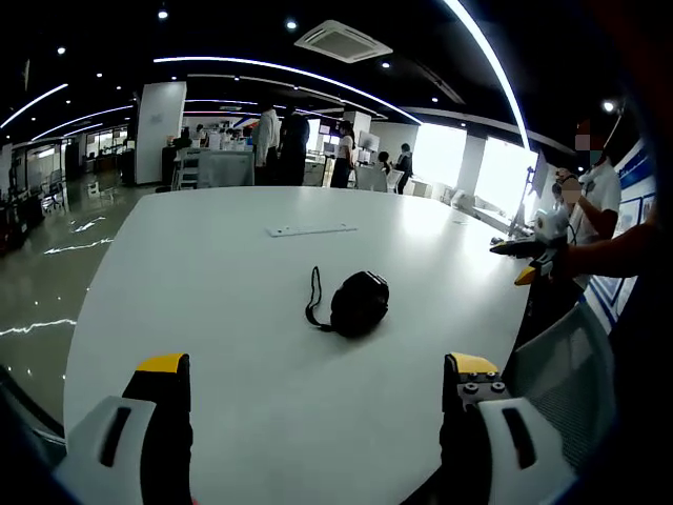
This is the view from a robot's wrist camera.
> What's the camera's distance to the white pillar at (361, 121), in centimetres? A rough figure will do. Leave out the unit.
618
